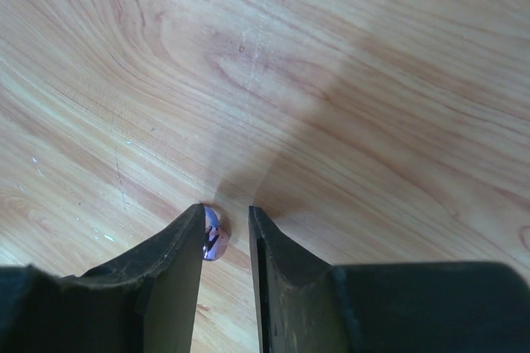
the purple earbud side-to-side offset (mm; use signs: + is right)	-6
